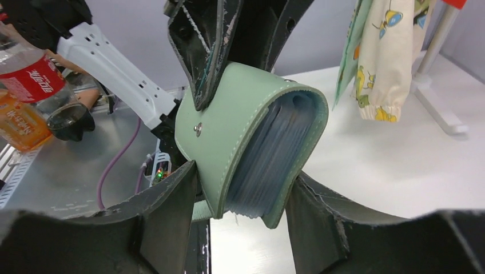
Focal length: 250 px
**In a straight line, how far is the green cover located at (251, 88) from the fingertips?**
~0.056 meters

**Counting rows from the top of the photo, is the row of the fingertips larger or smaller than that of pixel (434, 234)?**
smaller

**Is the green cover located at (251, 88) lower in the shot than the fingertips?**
no

